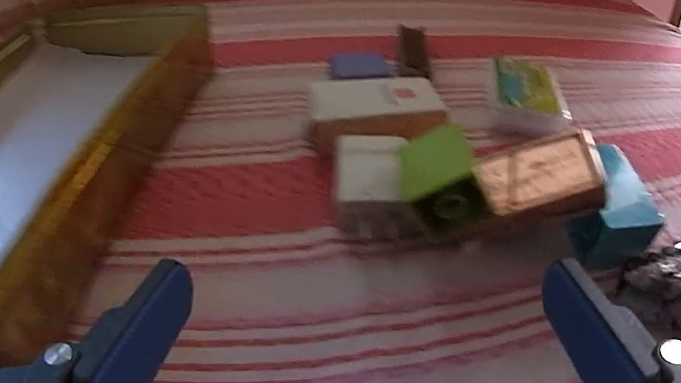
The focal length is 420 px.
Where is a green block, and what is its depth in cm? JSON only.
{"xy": [438, 164], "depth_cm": 17.4}
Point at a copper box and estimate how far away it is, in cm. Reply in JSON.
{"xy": [537, 173], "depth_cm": 17.7}
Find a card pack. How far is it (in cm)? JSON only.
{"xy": [523, 91], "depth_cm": 27.3}
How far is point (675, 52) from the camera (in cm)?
45.2
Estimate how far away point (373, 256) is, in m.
0.19
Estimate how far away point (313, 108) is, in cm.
24.1
